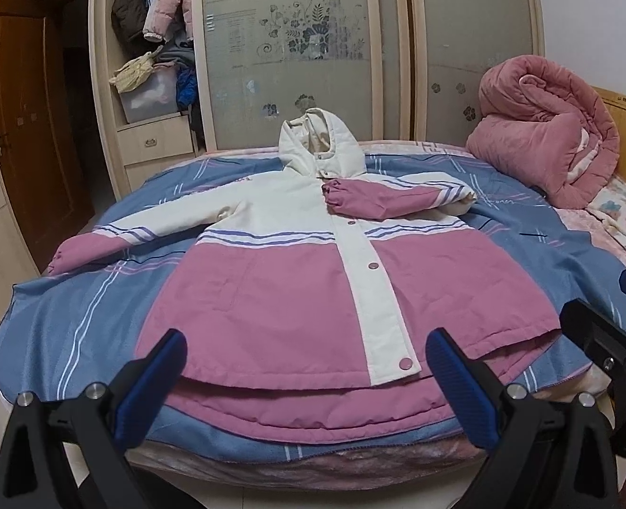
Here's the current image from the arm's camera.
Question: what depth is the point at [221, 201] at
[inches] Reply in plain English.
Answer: Estimated at 22.2 inches.

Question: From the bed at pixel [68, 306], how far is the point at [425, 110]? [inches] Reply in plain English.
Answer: Roughly 59.4 inches in a straight line.

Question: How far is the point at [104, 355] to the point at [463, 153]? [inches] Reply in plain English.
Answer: My estimate is 54.3 inches.

